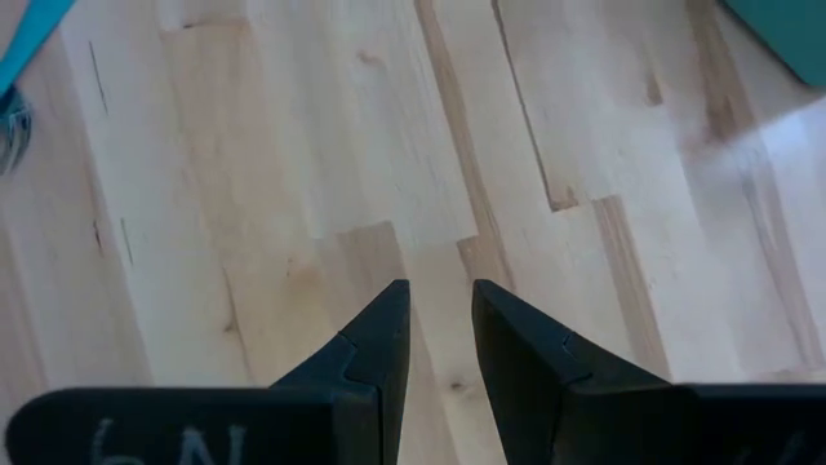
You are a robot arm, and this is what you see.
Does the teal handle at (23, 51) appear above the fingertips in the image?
yes
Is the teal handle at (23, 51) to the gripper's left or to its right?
left
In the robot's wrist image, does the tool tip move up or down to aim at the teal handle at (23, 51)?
up
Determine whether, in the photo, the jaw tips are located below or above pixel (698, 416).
above
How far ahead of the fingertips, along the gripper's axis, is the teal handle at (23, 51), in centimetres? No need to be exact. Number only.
12
